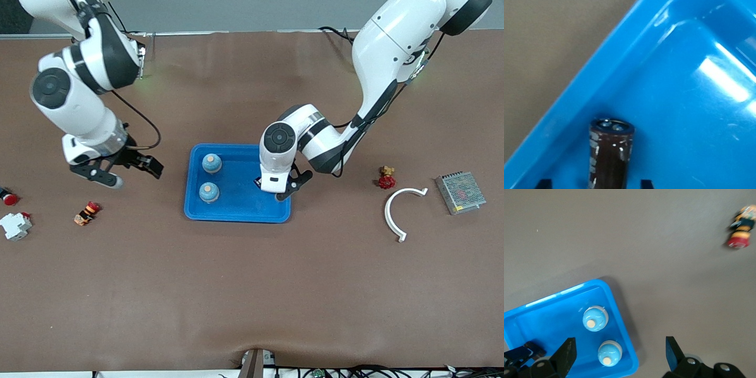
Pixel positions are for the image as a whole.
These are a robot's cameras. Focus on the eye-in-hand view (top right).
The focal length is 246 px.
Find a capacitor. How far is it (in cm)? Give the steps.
Location: (610, 167)
Edge pixels: (589, 167), (627, 172)
Apparent span = sqrt((627 - 589)**2 + (172 - 167)**2) = 38 px
Real span ~ 2.3 cm
Depth = focal length * real span / apparent span = 246 * 2.3 / 38 = 14.9 cm
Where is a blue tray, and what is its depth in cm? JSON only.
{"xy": [722, 142], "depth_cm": 16.6}
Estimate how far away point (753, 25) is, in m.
0.125
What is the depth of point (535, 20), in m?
0.160
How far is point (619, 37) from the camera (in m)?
0.125
